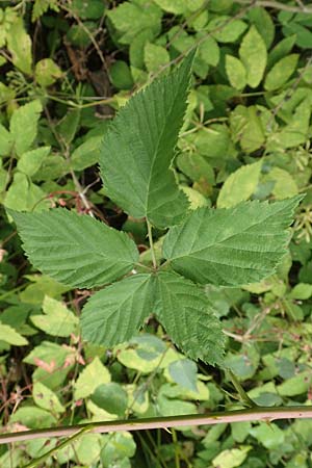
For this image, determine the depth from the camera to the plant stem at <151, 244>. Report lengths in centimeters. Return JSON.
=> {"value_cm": 42.1}
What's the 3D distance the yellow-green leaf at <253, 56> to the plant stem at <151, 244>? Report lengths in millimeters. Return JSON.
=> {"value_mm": 272}
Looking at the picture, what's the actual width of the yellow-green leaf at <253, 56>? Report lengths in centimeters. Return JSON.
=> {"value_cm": 2.1}
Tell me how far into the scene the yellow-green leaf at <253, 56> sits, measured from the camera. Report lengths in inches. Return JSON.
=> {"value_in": 25.2}
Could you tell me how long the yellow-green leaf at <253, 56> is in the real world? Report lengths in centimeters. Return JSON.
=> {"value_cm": 4.6}
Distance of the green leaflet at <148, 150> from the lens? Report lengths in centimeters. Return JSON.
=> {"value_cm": 40.7}
